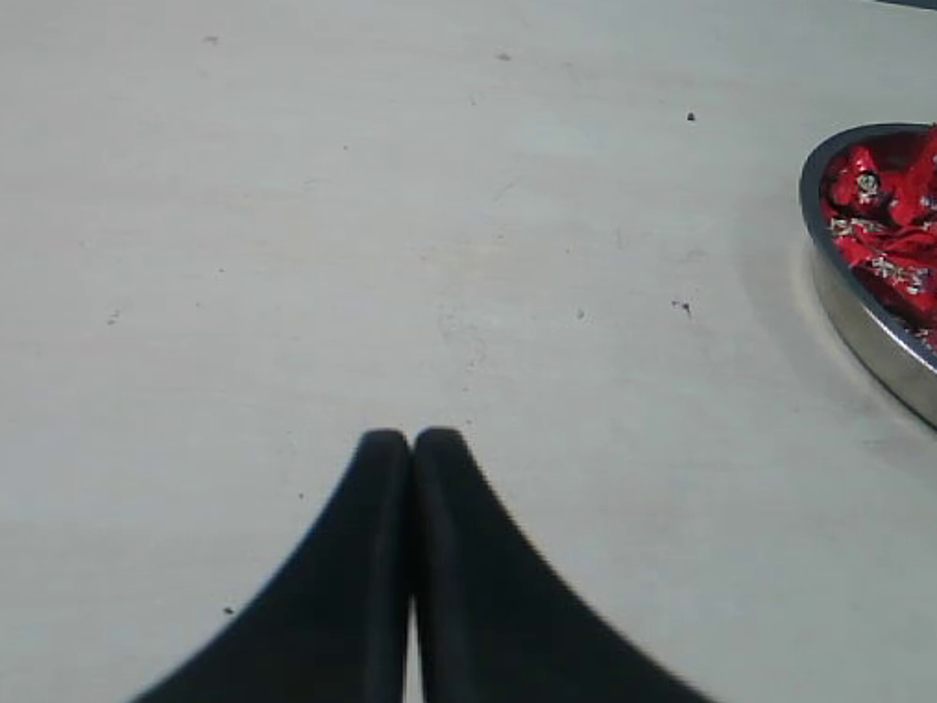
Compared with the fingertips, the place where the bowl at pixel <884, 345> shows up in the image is higher.
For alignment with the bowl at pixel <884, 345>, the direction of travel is right.
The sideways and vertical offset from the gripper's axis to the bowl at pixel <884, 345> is 0.195 m right and 0.092 m down.
